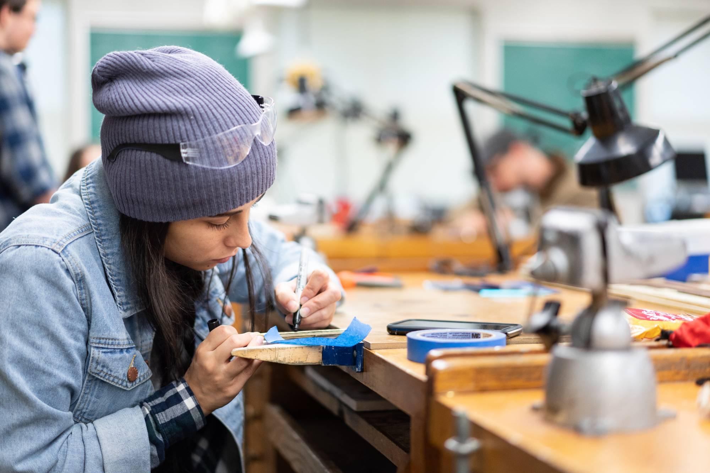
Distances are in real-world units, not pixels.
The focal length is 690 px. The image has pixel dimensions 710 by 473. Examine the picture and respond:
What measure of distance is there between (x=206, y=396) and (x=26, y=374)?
0.24 meters

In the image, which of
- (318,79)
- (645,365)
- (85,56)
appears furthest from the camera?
(85,56)

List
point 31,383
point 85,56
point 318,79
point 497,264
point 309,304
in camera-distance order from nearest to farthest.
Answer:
point 31,383, point 309,304, point 497,264, point 318,79, point 85,56

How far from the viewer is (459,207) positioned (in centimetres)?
451

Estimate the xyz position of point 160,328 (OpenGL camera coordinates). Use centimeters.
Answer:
(-28, -13, -99)

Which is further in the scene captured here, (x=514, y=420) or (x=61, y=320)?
(x=61, y=320)

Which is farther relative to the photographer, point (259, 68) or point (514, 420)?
point (259, 68)

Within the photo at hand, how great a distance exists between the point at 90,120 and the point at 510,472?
205 inches

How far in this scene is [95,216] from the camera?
947 millimetres

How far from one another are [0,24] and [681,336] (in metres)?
1.93

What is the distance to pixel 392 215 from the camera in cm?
321

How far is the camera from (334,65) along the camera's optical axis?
5516mm

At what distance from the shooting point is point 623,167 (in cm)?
103

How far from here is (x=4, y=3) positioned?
1915 millimetres

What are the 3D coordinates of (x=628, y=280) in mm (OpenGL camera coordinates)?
(240, -38, -602)

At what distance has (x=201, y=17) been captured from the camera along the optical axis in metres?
5.25

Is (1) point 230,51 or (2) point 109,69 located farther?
(1) point 230,51

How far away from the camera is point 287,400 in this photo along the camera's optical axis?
1.58m

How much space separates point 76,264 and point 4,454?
24cm

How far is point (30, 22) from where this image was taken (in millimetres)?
2010

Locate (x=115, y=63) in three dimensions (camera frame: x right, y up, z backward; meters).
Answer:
(-0.31, 0.23, -0.90)

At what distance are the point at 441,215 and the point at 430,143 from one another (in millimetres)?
1559

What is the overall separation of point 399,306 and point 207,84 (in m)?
0.58
